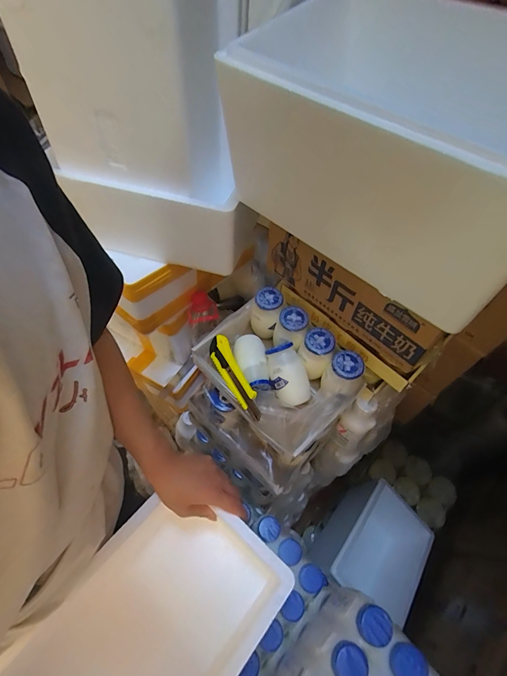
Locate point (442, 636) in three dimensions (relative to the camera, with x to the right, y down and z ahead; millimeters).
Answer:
(400, 632, 707)

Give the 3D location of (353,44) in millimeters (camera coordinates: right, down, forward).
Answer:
(138, -403, 458)

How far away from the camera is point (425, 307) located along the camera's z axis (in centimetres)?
35.5

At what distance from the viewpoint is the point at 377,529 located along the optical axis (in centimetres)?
105.4

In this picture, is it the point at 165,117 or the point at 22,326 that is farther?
the point at 165,117

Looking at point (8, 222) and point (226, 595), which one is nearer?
point (8, 222)

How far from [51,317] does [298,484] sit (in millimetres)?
704

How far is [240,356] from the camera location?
54.3 centimetres

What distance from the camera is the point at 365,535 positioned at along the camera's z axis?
3.508 ft

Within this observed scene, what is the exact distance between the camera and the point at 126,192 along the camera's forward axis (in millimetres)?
501

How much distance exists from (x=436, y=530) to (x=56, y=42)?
137.8 centimetres

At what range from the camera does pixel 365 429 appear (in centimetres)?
60.2

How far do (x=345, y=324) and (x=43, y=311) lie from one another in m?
0.384

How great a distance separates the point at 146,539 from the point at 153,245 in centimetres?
49.9

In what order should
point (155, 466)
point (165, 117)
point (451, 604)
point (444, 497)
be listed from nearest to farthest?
point (165, 117)
point (155, 466)
point (451, 604)
point (444, 497)

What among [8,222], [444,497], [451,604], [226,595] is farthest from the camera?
[444,497]

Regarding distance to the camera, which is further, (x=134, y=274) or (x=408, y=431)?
(x=408, y=431)

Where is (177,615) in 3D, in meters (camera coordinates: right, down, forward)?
(-0.120, 0.441, 0.531)

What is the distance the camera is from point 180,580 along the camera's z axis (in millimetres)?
556

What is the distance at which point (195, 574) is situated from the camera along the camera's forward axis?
562 millimetres

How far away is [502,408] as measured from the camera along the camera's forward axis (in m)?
1.142

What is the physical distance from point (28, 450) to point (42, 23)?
444 mm

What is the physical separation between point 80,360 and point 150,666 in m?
0.499
